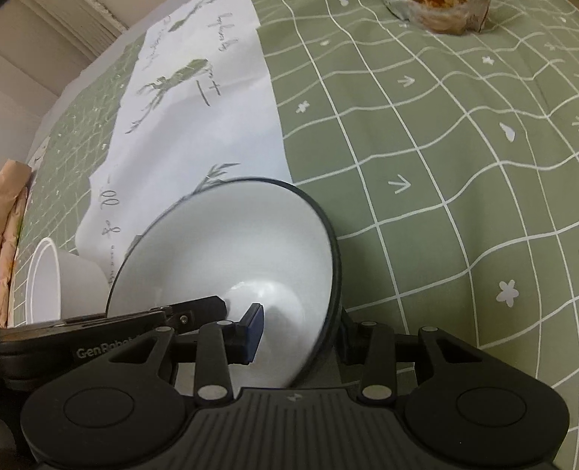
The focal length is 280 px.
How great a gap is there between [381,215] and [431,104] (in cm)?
10.8

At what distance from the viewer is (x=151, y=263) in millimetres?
154

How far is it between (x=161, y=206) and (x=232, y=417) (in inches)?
10.23

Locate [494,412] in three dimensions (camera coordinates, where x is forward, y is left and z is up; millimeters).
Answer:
(39, -45, -39)

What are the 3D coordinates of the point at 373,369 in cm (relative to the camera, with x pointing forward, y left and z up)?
(6.5, -2.2, -3.5)

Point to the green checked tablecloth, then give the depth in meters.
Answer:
[460, 179], 0.159 meters

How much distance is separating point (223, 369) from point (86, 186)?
44.4 cm

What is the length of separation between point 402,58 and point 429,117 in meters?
0.084

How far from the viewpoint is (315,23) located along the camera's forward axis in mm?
276

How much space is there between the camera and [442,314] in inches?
5.80

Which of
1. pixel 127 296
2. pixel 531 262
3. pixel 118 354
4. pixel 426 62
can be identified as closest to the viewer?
pixel 118 354

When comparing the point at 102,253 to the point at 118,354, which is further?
the point at 102,253

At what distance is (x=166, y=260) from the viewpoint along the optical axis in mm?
157

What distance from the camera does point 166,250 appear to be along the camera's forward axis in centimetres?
15.5

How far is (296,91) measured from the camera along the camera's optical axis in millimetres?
246

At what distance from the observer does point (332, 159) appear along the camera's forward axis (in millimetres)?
207

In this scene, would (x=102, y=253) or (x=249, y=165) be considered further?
(x=102, y=253)

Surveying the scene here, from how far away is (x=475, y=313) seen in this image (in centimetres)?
12.5

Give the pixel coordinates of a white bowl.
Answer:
(48,284)
